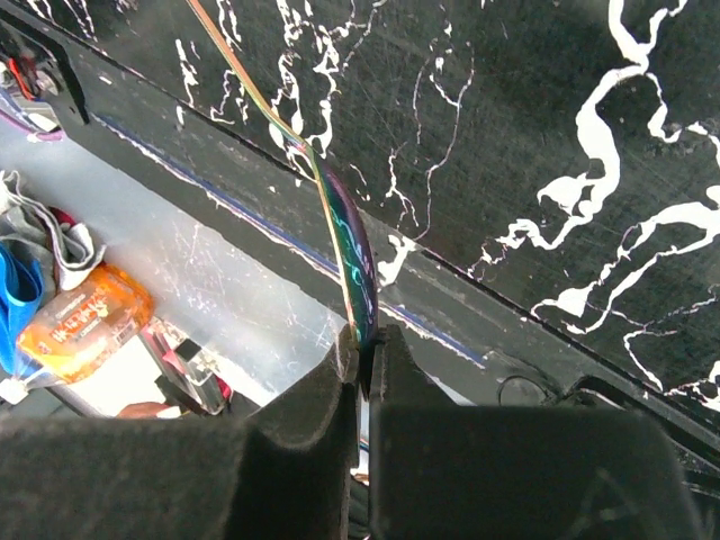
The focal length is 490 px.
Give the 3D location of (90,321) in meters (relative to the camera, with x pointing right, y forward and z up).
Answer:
(-0.352, 0.664, -0.067)

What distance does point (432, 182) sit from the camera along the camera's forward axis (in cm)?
22.7

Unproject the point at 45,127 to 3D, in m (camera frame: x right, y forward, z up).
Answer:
(-0.297, 0.483, 0.135)

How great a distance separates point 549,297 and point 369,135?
0.117 m

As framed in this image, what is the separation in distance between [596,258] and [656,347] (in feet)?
0.181

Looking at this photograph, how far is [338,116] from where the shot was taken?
0.235 meters

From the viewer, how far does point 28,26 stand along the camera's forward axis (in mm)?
363

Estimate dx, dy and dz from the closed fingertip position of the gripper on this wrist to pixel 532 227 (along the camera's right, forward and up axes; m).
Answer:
(0.072, 0.060, 0.038)

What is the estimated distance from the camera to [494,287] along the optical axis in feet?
0.824

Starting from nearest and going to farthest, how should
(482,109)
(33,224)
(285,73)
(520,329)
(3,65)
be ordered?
(482,109), (285,73), (520,329), (3,65), (33,224)

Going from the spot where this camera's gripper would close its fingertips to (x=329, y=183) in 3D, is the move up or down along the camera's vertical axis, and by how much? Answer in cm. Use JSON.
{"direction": "up", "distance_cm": 4.1}

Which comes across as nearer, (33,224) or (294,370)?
(294,370)

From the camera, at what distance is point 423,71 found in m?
0.189

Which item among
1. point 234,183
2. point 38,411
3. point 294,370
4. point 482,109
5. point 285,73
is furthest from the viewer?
point 38,411

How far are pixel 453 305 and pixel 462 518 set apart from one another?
0.261m

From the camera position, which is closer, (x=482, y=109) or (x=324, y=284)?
(x=482, y=109)

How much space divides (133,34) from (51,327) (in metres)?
0.486

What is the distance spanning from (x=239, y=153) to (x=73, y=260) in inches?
18.32

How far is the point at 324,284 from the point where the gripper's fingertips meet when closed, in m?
0.212

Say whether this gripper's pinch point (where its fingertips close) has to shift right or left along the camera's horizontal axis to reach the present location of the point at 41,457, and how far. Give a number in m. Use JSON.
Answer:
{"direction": "left", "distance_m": 0.024}

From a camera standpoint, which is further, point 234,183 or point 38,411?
point 38,411

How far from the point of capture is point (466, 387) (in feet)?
1.116

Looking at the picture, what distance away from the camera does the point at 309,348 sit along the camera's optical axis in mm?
476

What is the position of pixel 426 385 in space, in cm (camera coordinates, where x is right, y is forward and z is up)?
(1.3, 9.2, -2.2)

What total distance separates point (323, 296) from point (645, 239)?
241mm

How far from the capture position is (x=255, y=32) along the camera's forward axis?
230mm

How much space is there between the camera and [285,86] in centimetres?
24.3
